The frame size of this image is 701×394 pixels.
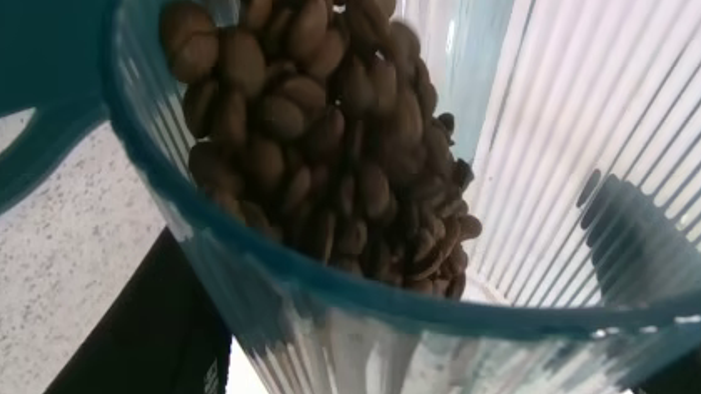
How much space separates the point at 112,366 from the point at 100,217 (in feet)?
0.817

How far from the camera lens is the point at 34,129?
0.366 feet

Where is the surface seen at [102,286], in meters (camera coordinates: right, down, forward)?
(-0.156, 0.057, 0.347)

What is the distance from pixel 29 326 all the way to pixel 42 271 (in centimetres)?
3.9

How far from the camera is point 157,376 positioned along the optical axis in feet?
0.246

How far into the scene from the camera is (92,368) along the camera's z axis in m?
0.075

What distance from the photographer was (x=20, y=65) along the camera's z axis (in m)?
0.112

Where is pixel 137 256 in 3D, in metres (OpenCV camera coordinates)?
(-0.142, 0.040, 0.367)

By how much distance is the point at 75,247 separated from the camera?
0.977 ft

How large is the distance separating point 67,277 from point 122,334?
26.0cm

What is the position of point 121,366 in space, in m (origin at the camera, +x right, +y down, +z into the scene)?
(-0.032, 0.024, 0.076)

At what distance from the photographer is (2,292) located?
0.264 metres

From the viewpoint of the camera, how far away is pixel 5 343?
29.0 cm

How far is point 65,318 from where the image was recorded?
1.084 ft

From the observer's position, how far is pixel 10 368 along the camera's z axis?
308 mm
